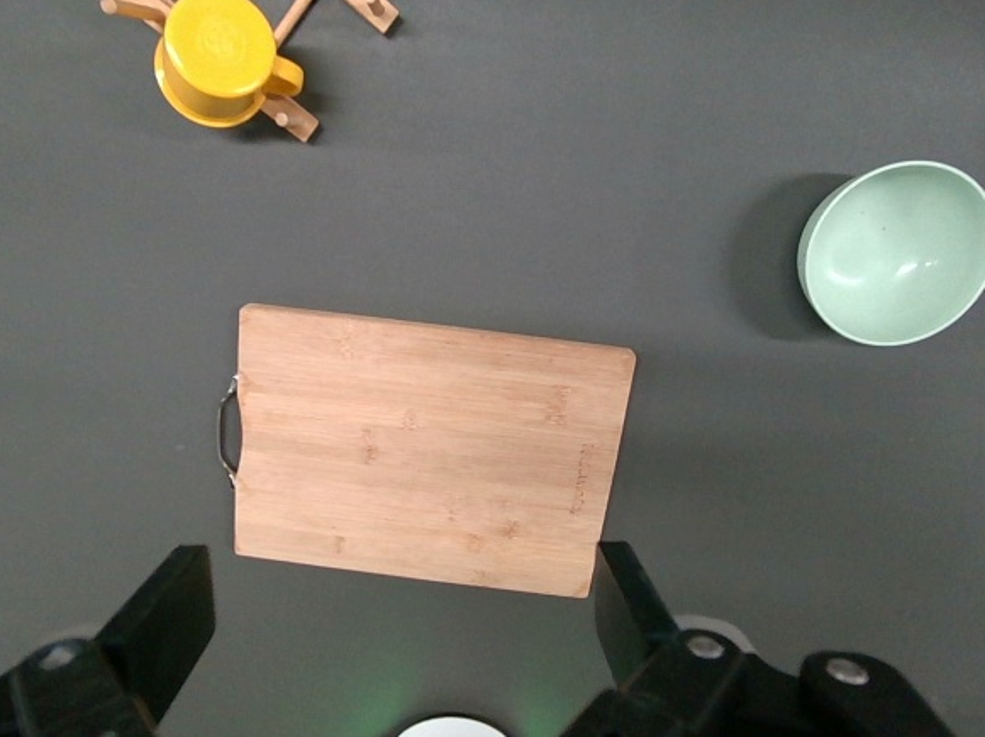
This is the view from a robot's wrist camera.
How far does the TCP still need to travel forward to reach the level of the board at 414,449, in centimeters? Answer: 40.3cm.
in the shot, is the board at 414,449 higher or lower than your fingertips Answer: Higher.
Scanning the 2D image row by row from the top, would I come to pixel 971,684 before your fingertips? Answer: No.
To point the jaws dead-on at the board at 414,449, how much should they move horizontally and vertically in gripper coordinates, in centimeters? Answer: 1.9cm left / 7.1cm down.
